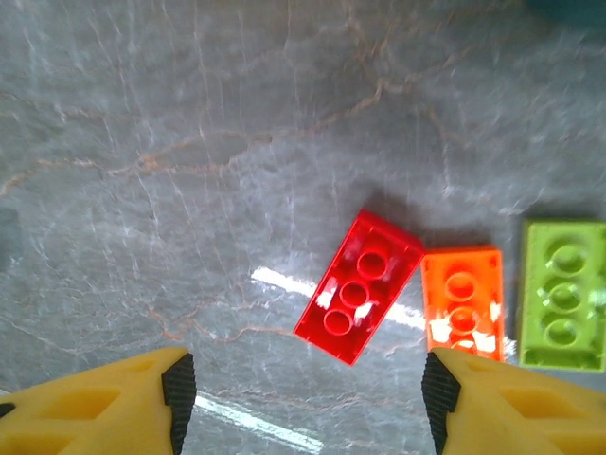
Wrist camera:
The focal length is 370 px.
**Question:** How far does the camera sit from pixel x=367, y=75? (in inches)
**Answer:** Estimated at 6.3in.

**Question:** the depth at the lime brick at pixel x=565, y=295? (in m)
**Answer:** 0.152m.

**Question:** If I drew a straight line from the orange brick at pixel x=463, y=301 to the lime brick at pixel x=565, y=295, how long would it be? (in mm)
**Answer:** Approximately 40mm.

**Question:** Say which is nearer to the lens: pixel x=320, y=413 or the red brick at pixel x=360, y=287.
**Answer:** Going with the red brick at pixel x=360, y=287.

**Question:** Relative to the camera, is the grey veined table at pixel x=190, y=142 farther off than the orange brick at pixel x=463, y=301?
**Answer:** Yes.

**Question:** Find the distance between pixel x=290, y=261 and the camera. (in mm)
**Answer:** The depth is 189mm.

